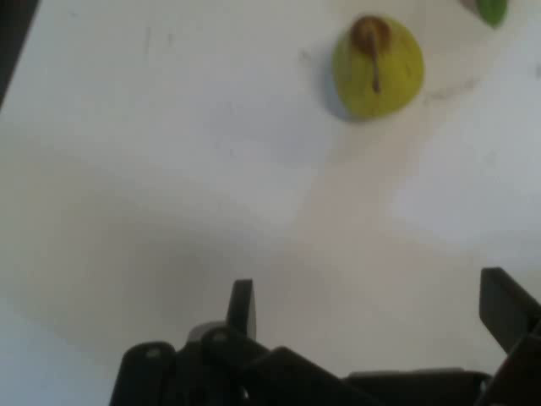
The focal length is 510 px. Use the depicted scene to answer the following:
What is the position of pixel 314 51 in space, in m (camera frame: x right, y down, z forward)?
(0.039, -0.139, 0.470)

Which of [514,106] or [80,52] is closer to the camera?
[514,106]

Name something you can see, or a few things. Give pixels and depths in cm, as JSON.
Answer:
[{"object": "pear", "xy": [377, 66], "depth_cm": 39.6}]

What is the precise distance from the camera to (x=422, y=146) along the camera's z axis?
454mm

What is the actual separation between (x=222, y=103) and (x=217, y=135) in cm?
3.1

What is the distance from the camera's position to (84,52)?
0.515 m

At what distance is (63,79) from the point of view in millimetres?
520

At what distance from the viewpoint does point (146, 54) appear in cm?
50.2

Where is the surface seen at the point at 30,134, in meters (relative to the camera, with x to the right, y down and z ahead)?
(-0.246, -0.069, 0.529)

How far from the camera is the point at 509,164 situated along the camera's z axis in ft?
1.444

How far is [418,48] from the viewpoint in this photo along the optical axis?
414 mm

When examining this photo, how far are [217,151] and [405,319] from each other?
9.15 inches

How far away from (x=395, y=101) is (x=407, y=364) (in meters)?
0.232

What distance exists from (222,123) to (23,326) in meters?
0.299

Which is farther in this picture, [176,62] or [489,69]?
[176,62]

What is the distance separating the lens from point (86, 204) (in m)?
0.519

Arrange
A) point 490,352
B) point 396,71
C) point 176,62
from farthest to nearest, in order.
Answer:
point 176,62 > point 490,352 > point 396,71

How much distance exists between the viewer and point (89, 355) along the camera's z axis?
52.3cm
